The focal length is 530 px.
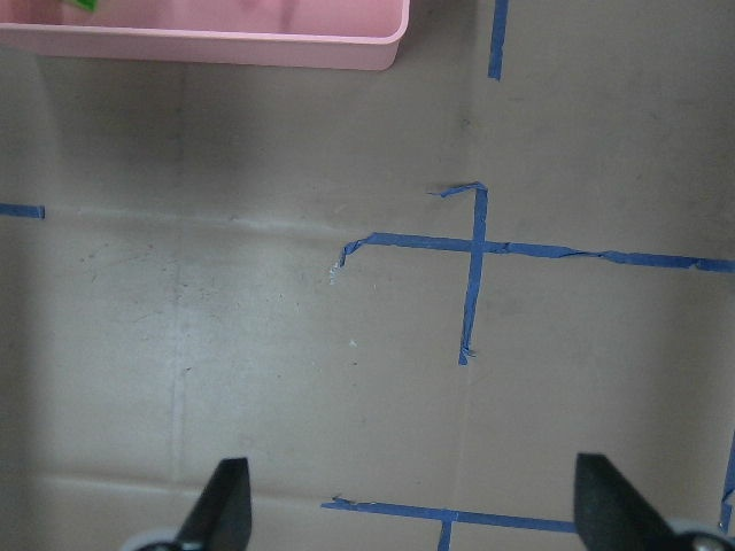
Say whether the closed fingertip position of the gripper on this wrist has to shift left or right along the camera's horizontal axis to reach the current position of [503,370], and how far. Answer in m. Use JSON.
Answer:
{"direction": "right", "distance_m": 0.102}

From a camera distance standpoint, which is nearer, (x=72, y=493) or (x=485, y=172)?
(x=485, y=172)

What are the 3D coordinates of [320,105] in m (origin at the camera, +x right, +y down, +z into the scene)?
(-0.040, -0.140, 0.437)

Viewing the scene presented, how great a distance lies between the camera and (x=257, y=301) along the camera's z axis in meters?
0.459

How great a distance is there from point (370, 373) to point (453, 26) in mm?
292

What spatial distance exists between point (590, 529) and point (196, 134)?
41.2 centimetres

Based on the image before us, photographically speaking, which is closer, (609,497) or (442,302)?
(609,497)

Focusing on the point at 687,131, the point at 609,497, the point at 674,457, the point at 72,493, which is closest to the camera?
the point at 609,497

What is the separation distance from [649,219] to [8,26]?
19.01 inches

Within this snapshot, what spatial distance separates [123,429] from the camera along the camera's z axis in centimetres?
48.1

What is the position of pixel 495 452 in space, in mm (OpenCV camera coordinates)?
(109, 154, 464)

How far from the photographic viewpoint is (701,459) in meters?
0.455

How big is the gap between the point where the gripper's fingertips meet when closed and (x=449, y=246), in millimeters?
301

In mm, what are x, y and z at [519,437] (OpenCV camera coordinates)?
(129, 140, 461)

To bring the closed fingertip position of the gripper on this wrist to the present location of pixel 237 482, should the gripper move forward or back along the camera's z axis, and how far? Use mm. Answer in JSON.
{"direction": "back", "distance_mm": 28}

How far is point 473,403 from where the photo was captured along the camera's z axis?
18.10 inches

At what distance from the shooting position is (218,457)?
479 mm

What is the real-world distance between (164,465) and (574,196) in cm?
42.6

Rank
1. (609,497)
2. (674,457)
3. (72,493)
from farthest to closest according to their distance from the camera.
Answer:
(72,493) → (674,457) → (609,497)

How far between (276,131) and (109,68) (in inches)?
5.85

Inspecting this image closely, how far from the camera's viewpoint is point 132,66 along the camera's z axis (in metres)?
0.441

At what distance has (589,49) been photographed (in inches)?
16.54

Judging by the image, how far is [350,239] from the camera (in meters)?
0.448

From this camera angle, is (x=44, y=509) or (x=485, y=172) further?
(x=44, y=509)

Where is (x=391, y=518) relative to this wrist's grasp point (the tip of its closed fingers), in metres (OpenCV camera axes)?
(0.007, 0.159, 0.316)

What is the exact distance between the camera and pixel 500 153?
433 millimetres

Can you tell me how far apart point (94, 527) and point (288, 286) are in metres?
0.295
